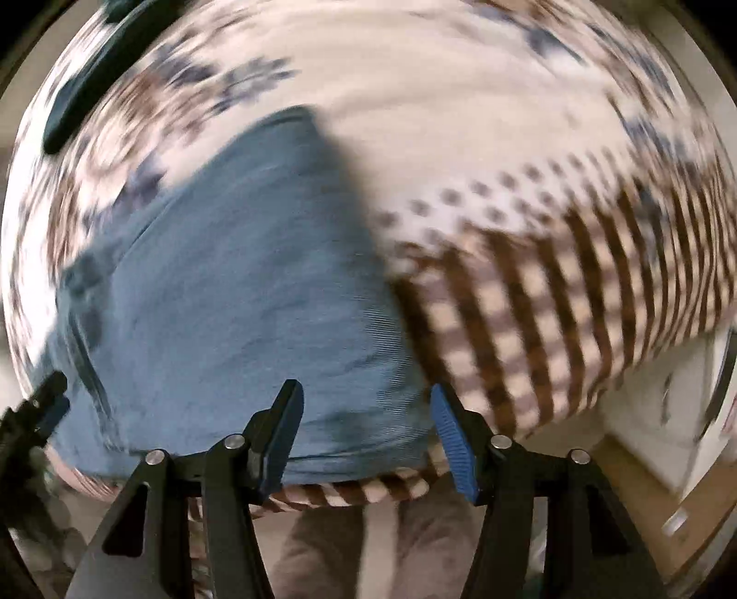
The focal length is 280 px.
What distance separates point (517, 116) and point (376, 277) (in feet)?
0.53

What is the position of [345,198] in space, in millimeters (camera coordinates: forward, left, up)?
(163, 13, 70)

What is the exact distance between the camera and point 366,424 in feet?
0.57

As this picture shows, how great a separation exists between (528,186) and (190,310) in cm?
25.6

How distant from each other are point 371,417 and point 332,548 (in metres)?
0.59

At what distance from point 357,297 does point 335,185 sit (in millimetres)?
71

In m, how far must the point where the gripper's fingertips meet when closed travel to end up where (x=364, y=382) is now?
0.04

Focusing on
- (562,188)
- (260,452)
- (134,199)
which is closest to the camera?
(260,452)

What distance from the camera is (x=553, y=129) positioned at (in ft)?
0.47

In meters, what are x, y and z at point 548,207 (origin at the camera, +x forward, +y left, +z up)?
(0.153, -0.123, 0.071)

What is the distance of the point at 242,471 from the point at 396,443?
0.13 meters

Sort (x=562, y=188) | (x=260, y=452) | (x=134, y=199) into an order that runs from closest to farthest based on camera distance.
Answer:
(x=260, y=452), (x=562, y=188), (x=134, y=199)

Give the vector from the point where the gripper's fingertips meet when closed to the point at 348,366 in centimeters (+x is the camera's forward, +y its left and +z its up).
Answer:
(4.2, 1.2, 0.4)

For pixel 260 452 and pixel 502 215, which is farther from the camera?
pixel 502 215

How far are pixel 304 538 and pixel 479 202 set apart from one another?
29.46 inches

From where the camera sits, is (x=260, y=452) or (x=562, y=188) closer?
(x=260, y=452)

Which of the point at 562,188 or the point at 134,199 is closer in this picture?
the point at 562,188

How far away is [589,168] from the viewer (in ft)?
0.46

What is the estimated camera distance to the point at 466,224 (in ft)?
0.54

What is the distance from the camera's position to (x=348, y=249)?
0.542 ft

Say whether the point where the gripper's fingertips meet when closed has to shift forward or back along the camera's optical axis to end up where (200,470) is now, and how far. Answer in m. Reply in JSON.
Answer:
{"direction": "back", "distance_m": 0.066}

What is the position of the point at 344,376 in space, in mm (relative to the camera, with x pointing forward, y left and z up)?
(172, 13, -39)

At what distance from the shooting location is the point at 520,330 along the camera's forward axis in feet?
0.55

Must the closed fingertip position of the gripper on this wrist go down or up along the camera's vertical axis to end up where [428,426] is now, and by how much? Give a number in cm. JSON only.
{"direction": "down", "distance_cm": 3.9}

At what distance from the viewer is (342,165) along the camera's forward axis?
16.4 centimetres

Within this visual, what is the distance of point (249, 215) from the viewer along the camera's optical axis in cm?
16.7

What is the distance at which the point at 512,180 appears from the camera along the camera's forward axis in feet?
0.51
